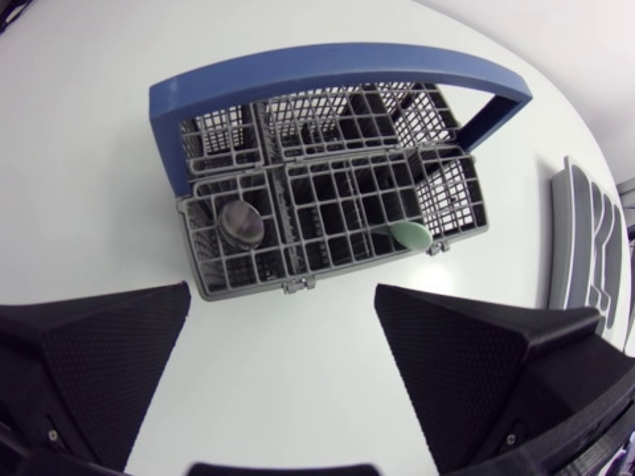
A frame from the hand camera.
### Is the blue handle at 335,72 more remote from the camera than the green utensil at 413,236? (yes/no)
No.

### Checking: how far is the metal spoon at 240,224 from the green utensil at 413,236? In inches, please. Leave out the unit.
3.9

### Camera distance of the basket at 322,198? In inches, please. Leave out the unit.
7.9

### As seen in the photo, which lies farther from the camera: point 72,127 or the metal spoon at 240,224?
point 72,127

